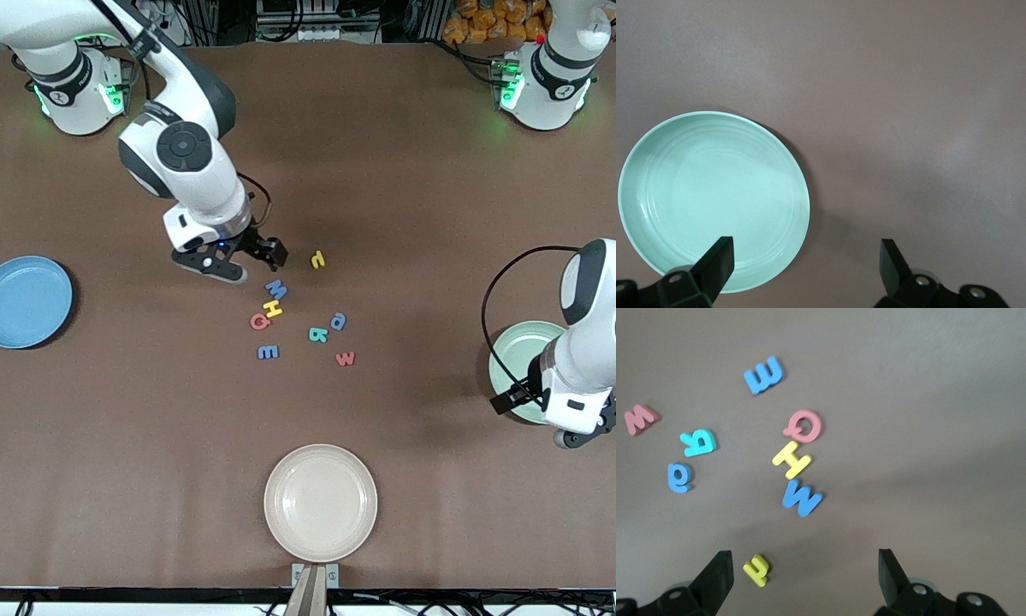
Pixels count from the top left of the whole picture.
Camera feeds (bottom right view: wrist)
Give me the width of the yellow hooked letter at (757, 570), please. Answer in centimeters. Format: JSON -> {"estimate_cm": 2.6}
